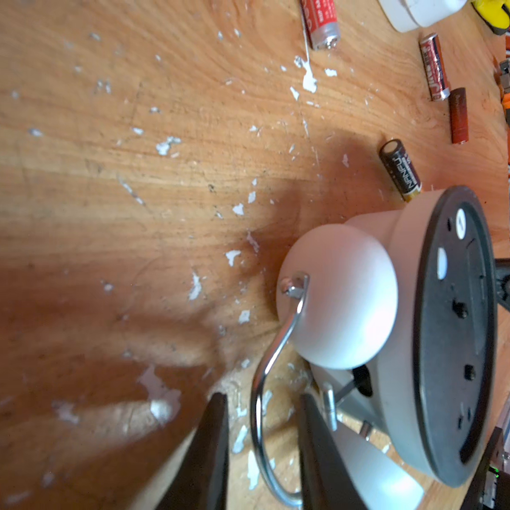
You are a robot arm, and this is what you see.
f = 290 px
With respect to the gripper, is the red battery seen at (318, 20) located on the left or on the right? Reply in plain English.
For the red battery seen at (318, 20), it's right.
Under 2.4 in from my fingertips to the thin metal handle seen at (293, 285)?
Yes.
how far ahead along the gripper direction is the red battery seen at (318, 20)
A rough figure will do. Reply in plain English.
The red battery seen at (318, 20): 4 in.
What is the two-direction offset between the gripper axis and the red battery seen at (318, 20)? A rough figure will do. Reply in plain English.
Shift 1 in to the right and 5 in up.
